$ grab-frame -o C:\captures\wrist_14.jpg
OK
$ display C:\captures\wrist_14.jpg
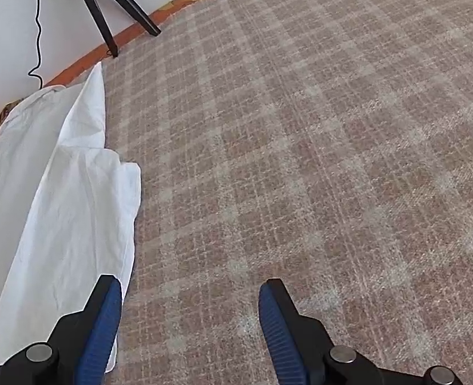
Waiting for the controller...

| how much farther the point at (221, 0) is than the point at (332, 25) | 117 mm |
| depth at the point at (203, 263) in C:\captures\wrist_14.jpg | 200 mm |
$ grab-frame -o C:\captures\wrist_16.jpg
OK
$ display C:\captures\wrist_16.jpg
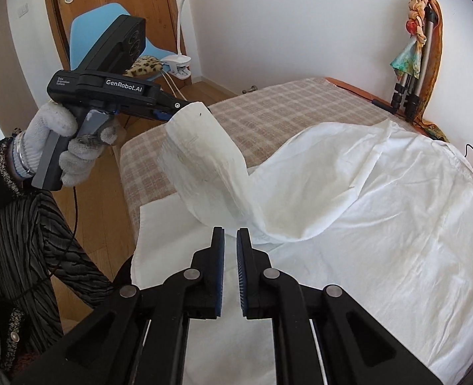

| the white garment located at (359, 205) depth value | 203 mm |
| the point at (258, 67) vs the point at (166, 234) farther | the point at (258, 67) |
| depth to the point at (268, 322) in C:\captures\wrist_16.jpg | 137 mm |
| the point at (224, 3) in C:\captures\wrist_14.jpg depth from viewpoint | 378 mm |
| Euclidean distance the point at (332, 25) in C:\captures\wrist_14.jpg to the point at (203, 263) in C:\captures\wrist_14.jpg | 217 mm |
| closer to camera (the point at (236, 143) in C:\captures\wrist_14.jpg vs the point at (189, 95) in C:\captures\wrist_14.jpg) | the point at (236, 143) in C:\captures\wrist_14.jpg |
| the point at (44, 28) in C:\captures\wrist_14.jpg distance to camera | 477 mm |
